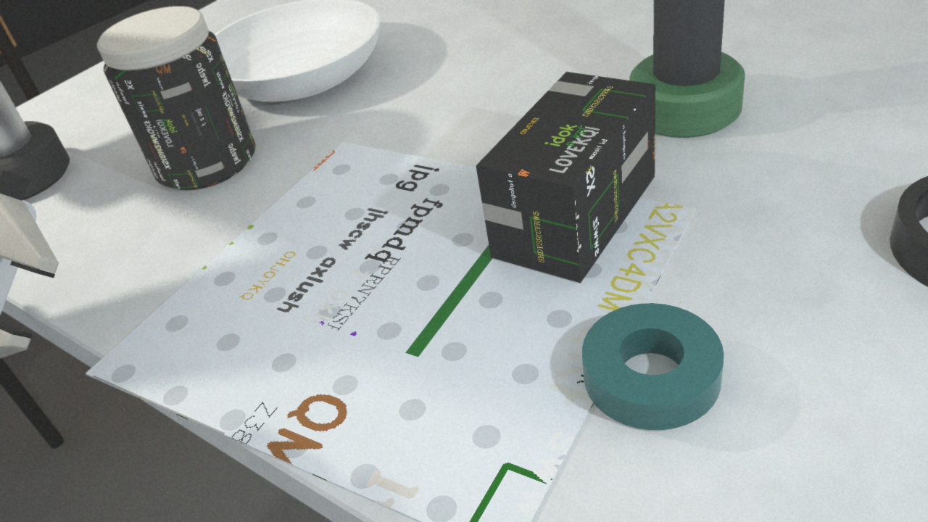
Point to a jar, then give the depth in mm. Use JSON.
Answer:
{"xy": [177, 97], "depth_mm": 570}

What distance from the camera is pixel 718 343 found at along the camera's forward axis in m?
0.398

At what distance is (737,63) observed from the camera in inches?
22.85

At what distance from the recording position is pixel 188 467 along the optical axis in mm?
1484

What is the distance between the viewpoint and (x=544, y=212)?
453mm

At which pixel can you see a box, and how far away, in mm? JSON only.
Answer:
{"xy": [569, 174], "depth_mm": 437}

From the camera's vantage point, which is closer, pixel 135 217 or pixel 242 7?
pixel 135 217

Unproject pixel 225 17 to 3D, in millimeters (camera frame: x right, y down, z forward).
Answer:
(-273, -280, 904)

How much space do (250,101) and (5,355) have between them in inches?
16.63

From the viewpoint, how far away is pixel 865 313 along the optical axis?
42.6cm

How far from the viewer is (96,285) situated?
21.57 inches

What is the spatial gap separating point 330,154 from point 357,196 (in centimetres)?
7.0

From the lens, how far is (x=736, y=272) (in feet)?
1.523

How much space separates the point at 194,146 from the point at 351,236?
153 millimetres

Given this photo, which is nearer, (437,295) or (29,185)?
(437,295)

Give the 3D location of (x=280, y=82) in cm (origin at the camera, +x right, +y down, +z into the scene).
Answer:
(-15.4, -15.0, 66.1)

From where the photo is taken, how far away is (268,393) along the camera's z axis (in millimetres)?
444

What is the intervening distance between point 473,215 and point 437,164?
0.075 meters

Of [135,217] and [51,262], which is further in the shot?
[135,217]
